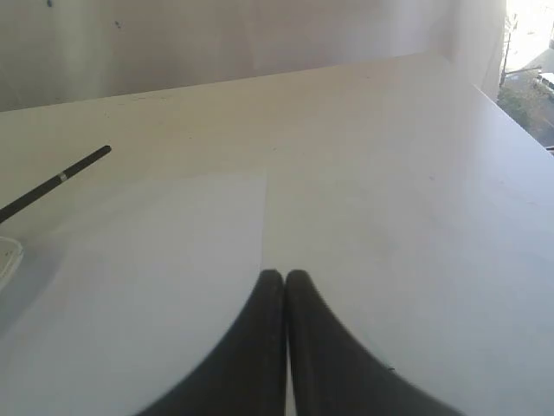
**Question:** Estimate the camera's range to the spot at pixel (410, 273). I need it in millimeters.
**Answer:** 322 millimeters

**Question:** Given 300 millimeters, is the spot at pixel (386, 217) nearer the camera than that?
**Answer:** no

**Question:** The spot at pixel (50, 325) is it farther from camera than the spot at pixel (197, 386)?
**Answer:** yes

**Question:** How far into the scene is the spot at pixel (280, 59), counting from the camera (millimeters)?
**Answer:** 786 millimeters

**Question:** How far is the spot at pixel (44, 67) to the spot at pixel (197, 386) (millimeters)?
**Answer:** 875 millimeters

